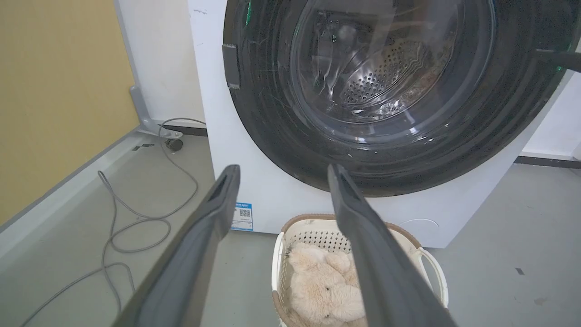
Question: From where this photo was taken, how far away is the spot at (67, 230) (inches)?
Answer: Estimated at 24.7 in.

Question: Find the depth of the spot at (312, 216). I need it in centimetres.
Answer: 51.9 cm, roughly.

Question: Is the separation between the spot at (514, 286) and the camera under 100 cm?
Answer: Yep.

